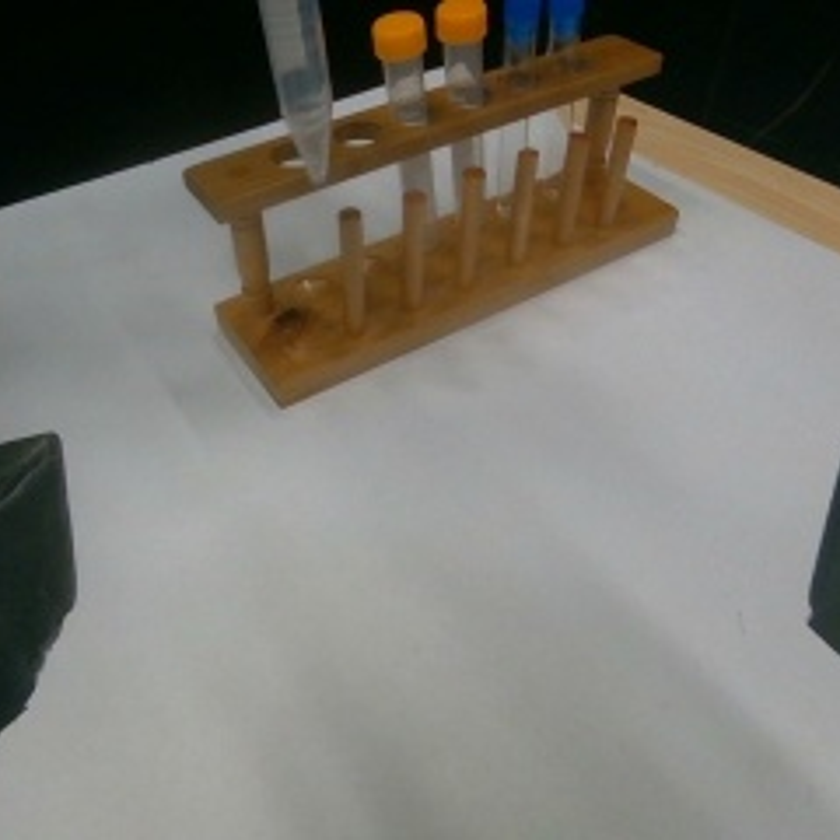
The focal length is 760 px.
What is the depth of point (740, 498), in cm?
28.7
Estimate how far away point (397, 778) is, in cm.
22.2
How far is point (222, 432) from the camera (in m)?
0.32
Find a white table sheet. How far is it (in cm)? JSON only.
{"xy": [439, 621], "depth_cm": 25.7}
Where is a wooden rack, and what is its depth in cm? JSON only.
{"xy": [316, 323], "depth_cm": 34.5}
